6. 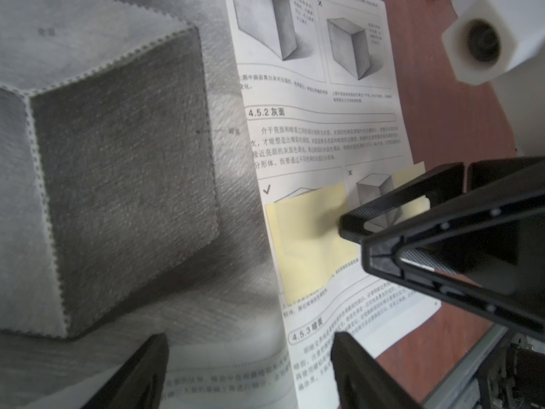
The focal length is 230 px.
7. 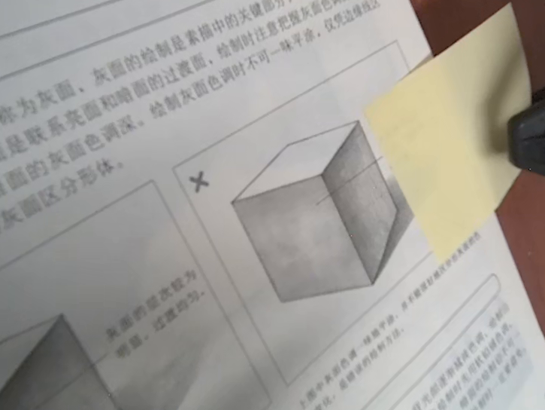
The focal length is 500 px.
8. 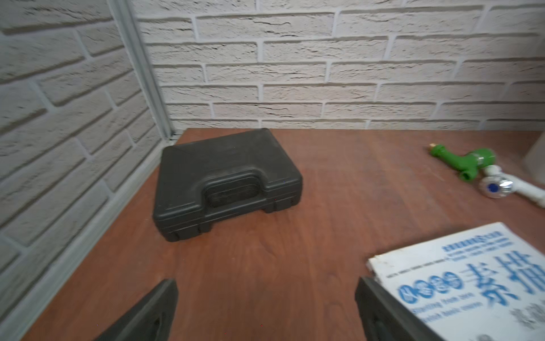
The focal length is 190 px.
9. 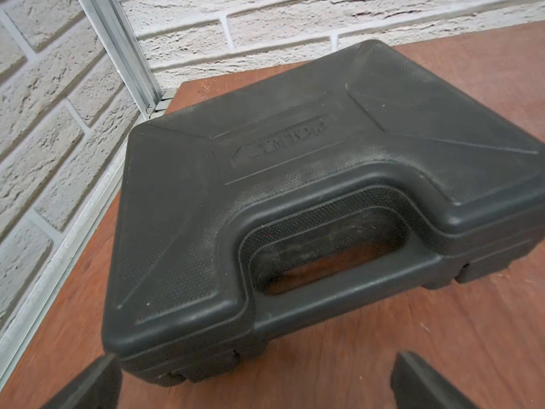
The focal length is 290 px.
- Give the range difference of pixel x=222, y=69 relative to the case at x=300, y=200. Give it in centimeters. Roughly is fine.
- around 28 cm
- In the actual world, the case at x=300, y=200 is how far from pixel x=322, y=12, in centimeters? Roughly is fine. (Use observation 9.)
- around 34 cm
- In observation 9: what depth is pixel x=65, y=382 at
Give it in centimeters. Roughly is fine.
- around 22 cm
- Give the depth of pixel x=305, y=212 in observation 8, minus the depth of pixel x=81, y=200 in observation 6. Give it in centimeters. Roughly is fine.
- 26 cm
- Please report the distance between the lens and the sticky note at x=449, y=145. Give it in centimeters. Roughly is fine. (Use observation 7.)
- around 16 cm
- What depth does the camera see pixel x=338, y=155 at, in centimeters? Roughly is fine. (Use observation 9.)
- around 18 cm
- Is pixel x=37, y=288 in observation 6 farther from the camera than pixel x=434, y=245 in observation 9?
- no
